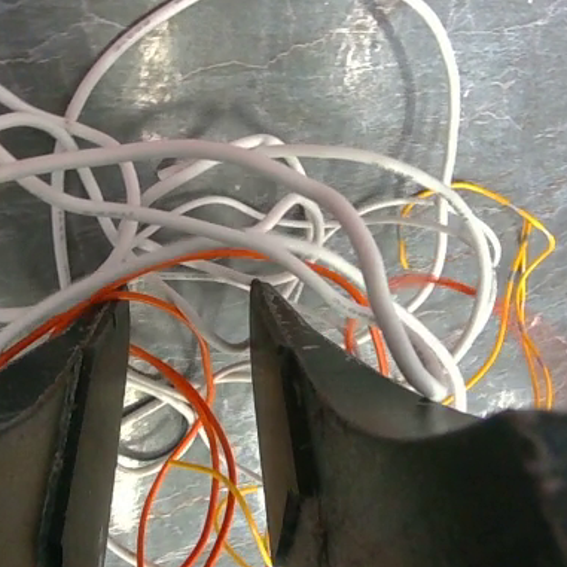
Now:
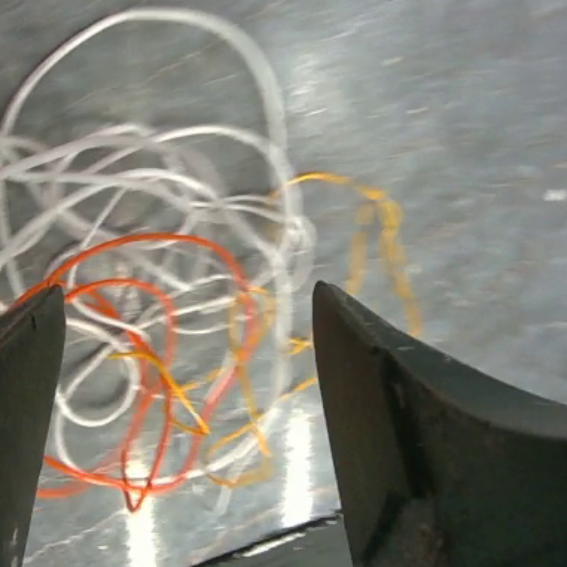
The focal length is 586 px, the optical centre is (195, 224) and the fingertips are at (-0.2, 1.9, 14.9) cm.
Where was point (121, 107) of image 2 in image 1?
[236, 95]
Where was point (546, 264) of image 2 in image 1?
out of view
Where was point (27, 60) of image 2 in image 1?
[119, 12]
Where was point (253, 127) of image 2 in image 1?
[412, 137]
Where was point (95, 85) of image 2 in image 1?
[207, 59]
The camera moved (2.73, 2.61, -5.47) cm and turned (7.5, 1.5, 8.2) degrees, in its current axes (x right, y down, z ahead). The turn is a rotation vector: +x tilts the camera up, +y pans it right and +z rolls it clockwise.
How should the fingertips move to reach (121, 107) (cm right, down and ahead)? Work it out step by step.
In image 1: (236, 95)
Lens distortion: small
With the camera's turn undone = (236, 95) rotated by (-7.5, -1.5, -8.2) degrees = (207, 170)
Shift in x = 207 - 121 = 86 px
Pixels from centre = 207 - 195 = 12 px
Depth = (focal length * move right - pixels from centre * move ahead) / shift = (586 * 2.73 - 12 * (-5.47)) / 86 = (1599.78 - (-65.64)) / 86 = 1665.42 / 86 = 19.4 cm
Right of the camera = (x - centre x) * depth / focal length = (121 - 195) * 19.4 / 586 = -2.4 cm
Down from the camera = (y - centre y) * depth / focal length = (107 - 224) * 19.4 / 586 = -3.9 cm
From the fingertips = (right, down, depth) - fingertips = (-2.4, -3.9, 19.4) - (-0.2, 1.9, 14.9) = (-2.2, -5.8, 4.5) cm
Would closing now pinch that exact spot? no
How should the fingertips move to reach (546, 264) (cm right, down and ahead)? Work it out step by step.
In image 1: out of view, so can't triangulate
Depth by eye ~ 31.4 cm
Right of the camera ~ 19.1 cm
Down from the camera ~ 2.1 cm
From the fingertips = (right, down, depth) - fingertips = (19.1, 2.1, 31.4) - (-0.2, 1.9, 14.9) = (19.3, 0.2, 16.5) cm
Would closing now pinch that exact spot? no
